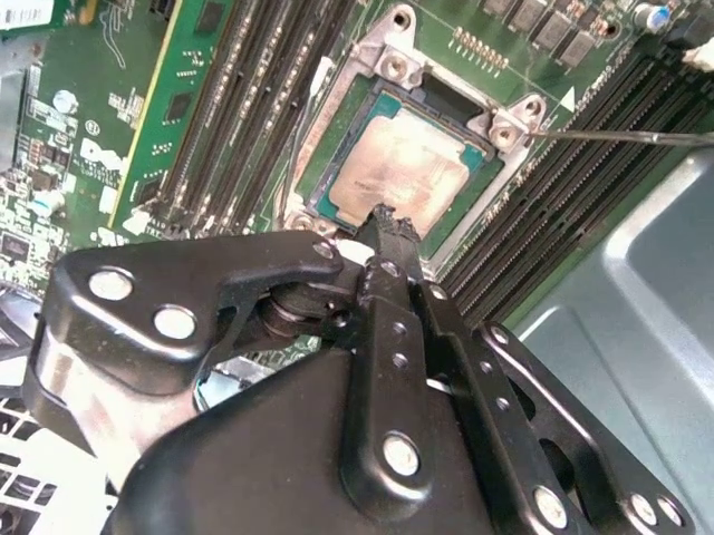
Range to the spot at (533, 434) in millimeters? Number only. 80
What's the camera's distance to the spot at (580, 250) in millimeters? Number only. 190
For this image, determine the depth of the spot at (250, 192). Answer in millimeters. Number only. 177
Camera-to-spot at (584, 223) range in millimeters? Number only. 181
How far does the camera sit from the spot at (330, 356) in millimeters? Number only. 83
